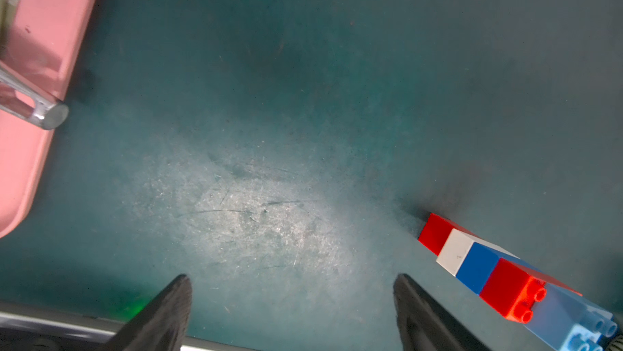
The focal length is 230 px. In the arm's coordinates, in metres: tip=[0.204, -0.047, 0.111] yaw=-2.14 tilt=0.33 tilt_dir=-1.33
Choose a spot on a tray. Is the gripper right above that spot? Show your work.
Tray: pixel (38, 51)
Spot straight below the gripper: (264, 198)
Offset right in the image ≈ -0.131 m
Offset up in the image ≈ 0.100 m
Image right, in the arm's axes = (cos(yaw), sin(yaw)) = (cos(-2.14), sin(-2.14)) = (-0.539, -0.842)
Image up, in the arm's axes = (-sin(yaw), cos(yaw)) = (0.842, -0.539)
Move = offset right · image right + offset up · image up = -0.131 · (-0.539, -0.842) + 0.100 · (0.842, -0.539) = (0.155, 0.056) m
New position = tip + move = (0.204, -0.047) + (0.155, 0.056) = (0.359, 0.009) m
Distance to move = √(0.155² + 0.056²) = 0.165 m
Lined up (within 0.02 m)? 0.165 ≥ 0.02, so no
